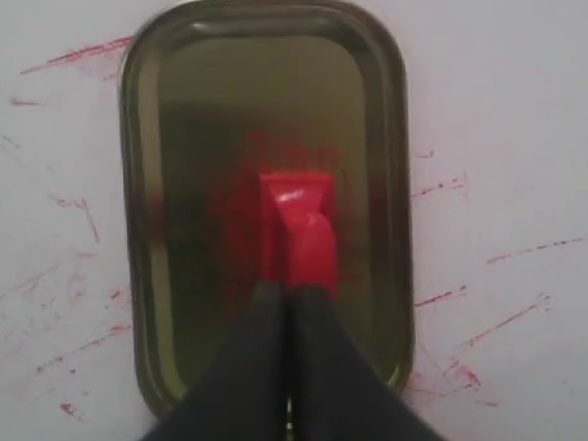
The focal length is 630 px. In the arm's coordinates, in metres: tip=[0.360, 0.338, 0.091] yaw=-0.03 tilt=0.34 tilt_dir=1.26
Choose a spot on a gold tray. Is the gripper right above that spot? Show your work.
Gold tray: at (175, 104)
Spot straight below the gripper: (254, 282)
Gap right in the image ≈ -0.026 m
Gap up in the image ≈ 0.055 m
Image right, in the arm's axes = (cos(yaw), sin(yaw)) = (cos(-0.03), sin(-0.03)) = (1.000, -0.030)
Image up, in the arm's axes = (-sin(yaw), cos(yaw)) = (0.030, 1.000)
Move = gap right × image right + gap up × image up = -0.026 × (1.000, -0.030) + 0.055 × (0.030, 1.000) = (-0.024, 0.056) m
Target = tip + move = (0.360, 0.338) + (-0.024, 0.056) = (0.336, 0.394) m
Distance to move = √((-0.024)² + 0.056²) = 0.061 m
Lined up (within 0.02 m)? 0.061 ≥ 0.02, so no
